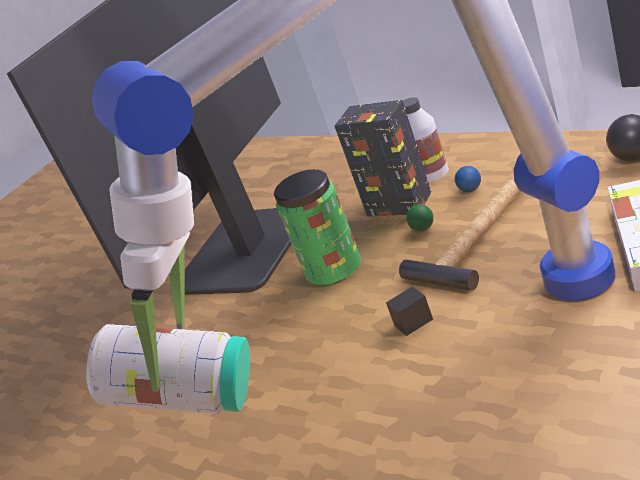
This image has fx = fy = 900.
The ball @ x=467, y=178 — depth, in feet? 4 feet
If I'm looking through this camera, how far away is the hammer @ x=461, y=247, in feet? 4 feet
How do the box @ x=383, y=157 and the point at x=377, y=53 compare, which is closer to the camera? The box @ x=383, y=157
Is it the point at x=199, y=265 or the point at x=461, y=248 that's farther from the camera? The point at x=199, y=265
How far is the bottle @ x=426, y=140 from me, looking through this camera, in feet? 5 feet
Please tell me the depth of the point at x=256, y=121 as seen from the camera. (in feet) 5 feet
Depth reading at the point at x=304, y=230, in feet? 4 feet
Of the point at x=633, y=26 and the point at x=426, y=326, which lies nearer to the camera? The point at x=426, y=326
